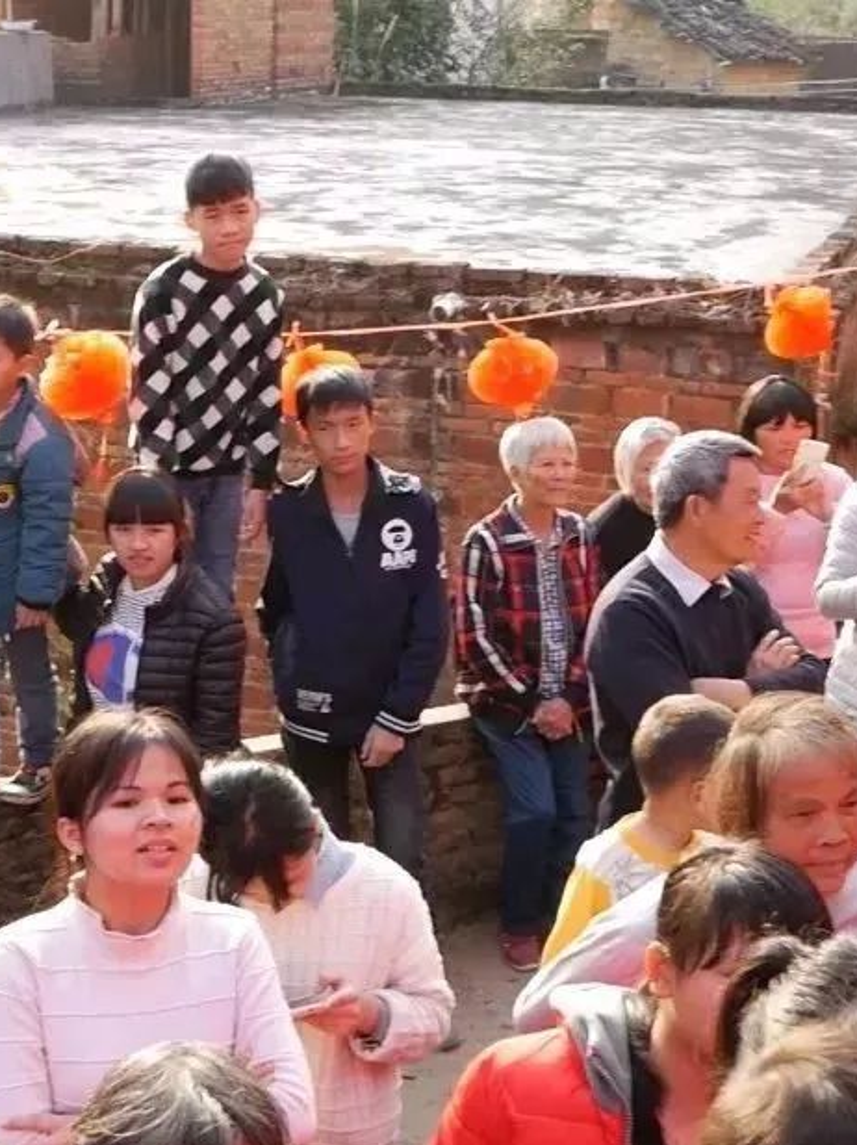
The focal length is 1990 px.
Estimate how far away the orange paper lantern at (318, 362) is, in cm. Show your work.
Opposite edges: (283, 413), (356, 359)
True span ~ 30.9 cm
Apparent span = sqrt((356 - 283)**2 + (413 - 359)**2) = 91 px
Distance = focal length * true span / apparent span = 1990 * 30.9 / 91 = 675.7 cm
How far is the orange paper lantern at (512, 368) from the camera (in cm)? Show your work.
Opposite edges: (473, 356), (552, 386)
True span ~ 29.2 cm
Apparent span = sqrt((552 - 473)**2 + (386 - 356)**2) = 85 px
Distance = focal length * true span / apparent span = 1990 * 29.2 / 85 = 683.6 cm
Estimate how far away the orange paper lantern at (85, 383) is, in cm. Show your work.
Opposite edges: (88, 330), (88, 424)
True span ~ 28.2 cm
Apparent span = 424 - 330 = 94 px
Distance = focal length * true span / apparent span = 1990 * 28.2 / 94 = 597.0 cm
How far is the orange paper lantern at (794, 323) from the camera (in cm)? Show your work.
Opposite edges: (799, 285), (799, 361)
True span ~ 28.4 cm
Apparent span = 361 - 285 = 76 px
Distance = focal length * true span / apparent span = 1990 * 28.4 / 76 = 743.6 cm
